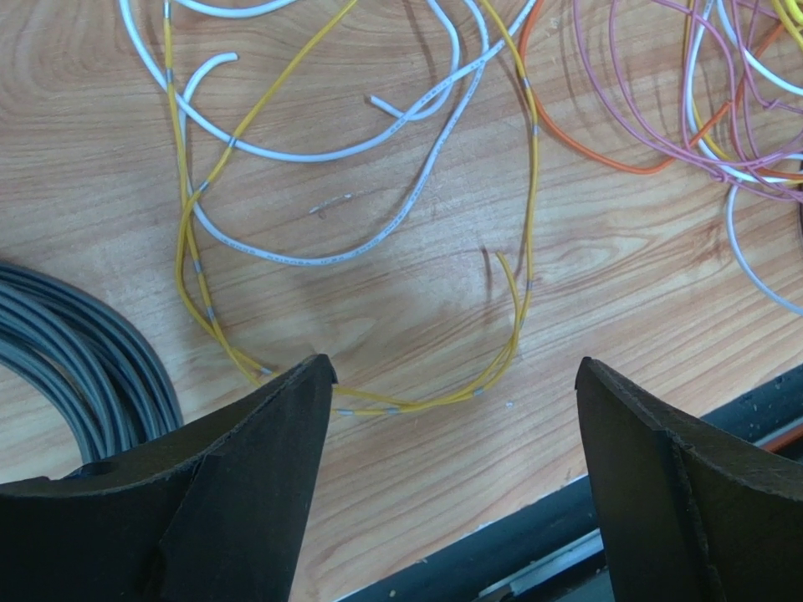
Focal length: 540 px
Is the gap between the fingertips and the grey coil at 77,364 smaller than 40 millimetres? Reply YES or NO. NO.
